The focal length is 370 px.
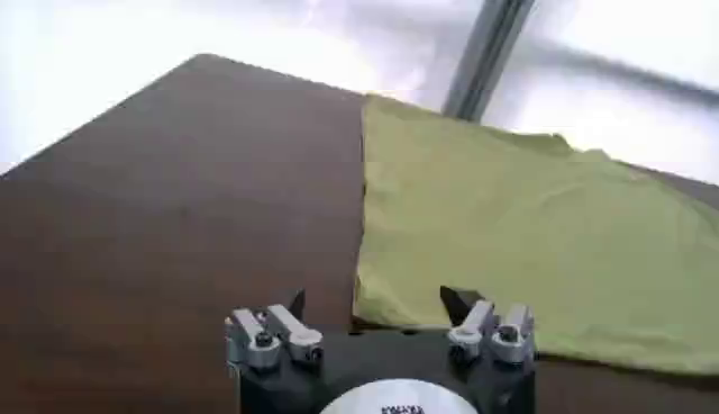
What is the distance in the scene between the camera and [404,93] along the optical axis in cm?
65.5

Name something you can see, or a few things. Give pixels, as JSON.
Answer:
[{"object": "cloth", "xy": [376, 304]}]

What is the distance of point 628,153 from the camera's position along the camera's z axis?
71.2 cm
